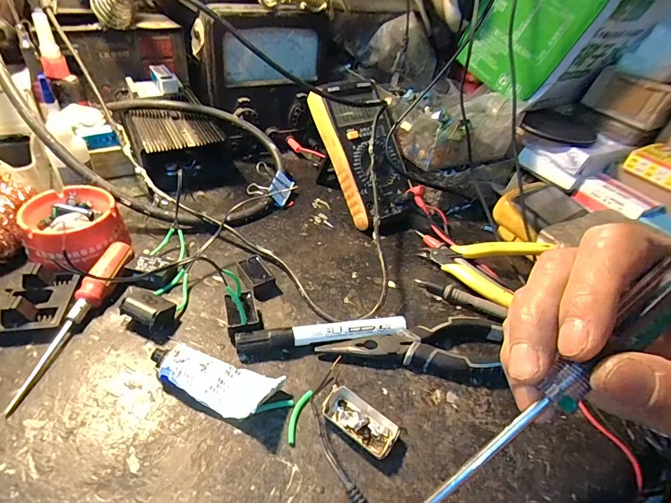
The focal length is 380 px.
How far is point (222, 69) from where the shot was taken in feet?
1.486

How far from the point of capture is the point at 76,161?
0.349 meters

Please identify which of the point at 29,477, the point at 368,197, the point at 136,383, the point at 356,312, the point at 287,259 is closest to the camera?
the point at 29,477

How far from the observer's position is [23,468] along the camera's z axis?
202 millimetres

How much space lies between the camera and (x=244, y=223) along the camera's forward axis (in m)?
0.412

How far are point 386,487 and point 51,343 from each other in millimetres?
259

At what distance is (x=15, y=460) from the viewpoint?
20.4cm

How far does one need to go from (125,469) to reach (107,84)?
0.516 m

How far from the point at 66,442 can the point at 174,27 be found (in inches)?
21.32

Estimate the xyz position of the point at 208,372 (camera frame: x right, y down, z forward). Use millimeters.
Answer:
(-89, 84, 257)

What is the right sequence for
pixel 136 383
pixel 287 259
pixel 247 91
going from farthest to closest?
1. pixel 247 91
2. pixel 287 259
3. pixel 136 383

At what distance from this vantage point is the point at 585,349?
0.481 feet

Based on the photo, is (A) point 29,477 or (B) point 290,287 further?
(B) point 290,287

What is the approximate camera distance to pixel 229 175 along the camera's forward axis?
1.637 ft

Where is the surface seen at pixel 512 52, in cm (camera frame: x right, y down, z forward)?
(20.1, -23.0, 45.9)

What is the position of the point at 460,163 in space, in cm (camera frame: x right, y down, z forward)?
(14.7, -10.6, 47.3)

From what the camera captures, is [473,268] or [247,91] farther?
[247,91]

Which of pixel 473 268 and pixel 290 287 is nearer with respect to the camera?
pixel 290 287

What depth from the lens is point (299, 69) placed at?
52.0 cm

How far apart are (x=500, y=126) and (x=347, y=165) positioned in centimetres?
18.6

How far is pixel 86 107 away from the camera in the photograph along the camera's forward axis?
447mm

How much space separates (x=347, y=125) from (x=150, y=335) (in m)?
0.295

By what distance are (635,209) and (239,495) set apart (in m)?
0.468
